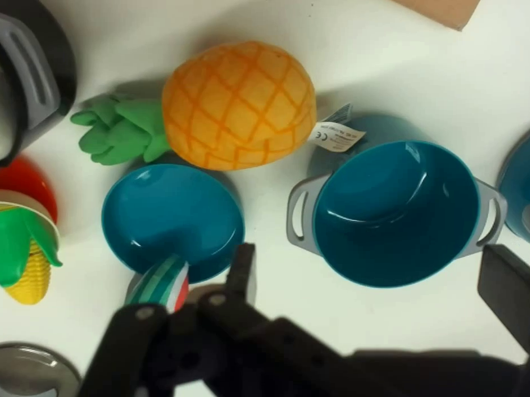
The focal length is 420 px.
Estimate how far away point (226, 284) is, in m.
0.126
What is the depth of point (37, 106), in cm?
23.1
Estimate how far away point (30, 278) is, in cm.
31.2
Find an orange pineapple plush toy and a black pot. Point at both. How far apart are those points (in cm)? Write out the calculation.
Orange pineapple plush toy: pixel (240, 103), depth ≈ 23.7 cm
Black pot: pixel (15, 26), depth ≈ 21.0 cm
Difference in the image plane ≈ 11.5 cm
Depth difference = 23.7 - 21.0 = 2.7 cm
Straight-line distance = sqrt(difference in the image plane^2 + depth difference^2) = sqrt(11.5^2 + 2.7^2) = 11.8 cm
